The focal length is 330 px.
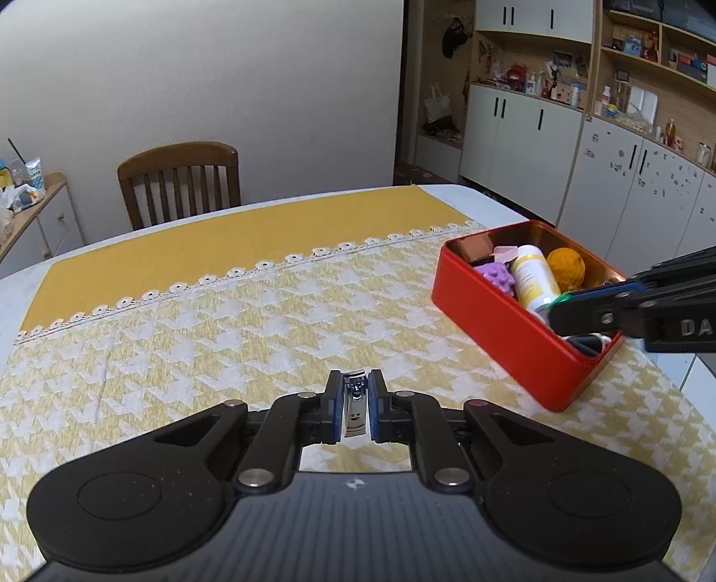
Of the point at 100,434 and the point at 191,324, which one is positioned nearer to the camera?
the point at 100,434

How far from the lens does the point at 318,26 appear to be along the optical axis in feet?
2.906

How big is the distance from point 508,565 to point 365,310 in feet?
0.974

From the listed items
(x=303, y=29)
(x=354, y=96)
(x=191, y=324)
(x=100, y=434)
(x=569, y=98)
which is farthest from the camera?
(x=569, y=98)

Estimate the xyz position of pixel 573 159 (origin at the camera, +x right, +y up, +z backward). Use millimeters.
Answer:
(1351, 850, -1606)

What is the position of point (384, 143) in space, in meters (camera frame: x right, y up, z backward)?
(0.127, 0.644, -1.297)

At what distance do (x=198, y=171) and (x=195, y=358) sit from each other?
2.951ft

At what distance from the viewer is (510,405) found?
0.241m

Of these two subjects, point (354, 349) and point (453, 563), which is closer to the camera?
point (453, 563)

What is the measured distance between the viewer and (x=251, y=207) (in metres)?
0.519

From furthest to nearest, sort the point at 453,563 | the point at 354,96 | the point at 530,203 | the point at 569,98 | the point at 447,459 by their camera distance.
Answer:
1. the point at 530,203
2. the point at 569,98
3. the point at 354,96
4. the point at 447,459
5. the point at 453,563

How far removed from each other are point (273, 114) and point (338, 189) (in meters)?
0.420

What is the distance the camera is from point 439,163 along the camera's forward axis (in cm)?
277.4

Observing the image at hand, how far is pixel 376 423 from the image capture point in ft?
0.327

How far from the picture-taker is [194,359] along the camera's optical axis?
0.883ft

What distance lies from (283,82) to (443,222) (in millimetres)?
879

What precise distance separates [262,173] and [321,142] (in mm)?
255

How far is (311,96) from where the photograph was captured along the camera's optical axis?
1.050 meters

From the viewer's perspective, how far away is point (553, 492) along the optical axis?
49 millimetres

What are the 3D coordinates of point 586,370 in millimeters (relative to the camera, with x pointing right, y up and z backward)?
(171, -54, -199)

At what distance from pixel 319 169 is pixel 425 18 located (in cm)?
234.8

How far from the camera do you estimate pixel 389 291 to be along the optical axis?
0.355 metres

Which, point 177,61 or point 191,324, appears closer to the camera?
point 191,324
